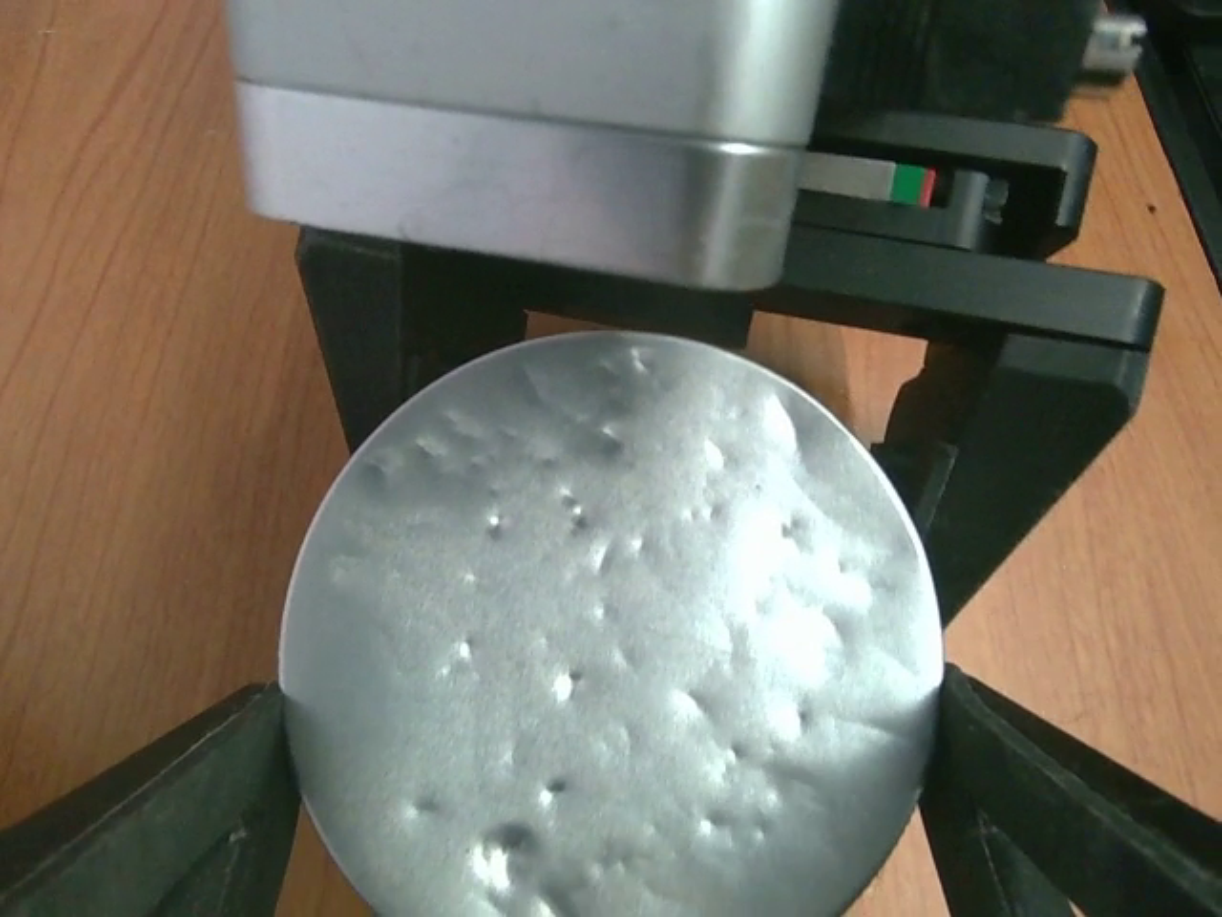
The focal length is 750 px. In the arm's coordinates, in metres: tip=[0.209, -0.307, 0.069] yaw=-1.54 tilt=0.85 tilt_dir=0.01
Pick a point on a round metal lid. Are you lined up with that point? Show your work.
Round metal lid: at (613, 639)
Where the gripper would land, going straight down: (609, 731)
Gap right in the picture ≈ 0.000 m
Gap up in the picture ≈ 0.011 m
Picture right, in the arm's axes = (cos(yaw), sin(yaw)) = (cos(-1.54), sin(-1.54)) = (0.031, -1.000)
Picture up, in the arm's axes = (-sin(yaw), cos(yaw)) = (1.000, 0.031)
Move = gap right · picture right + gap up · picture up = 0.000 · (0.031, -1.000) + 0.011 · (1.000, 0.031) = (0.011, 0.000) m
New position = tip + move = (0.209, -0.307) + (0.011, 0.000) = (0.220, -0.307) m
Distance to move = √(0.011² + 0.000²) = 0.011 m
Lined up (within 0.02 m)? 0.011 < 0.02, so yes
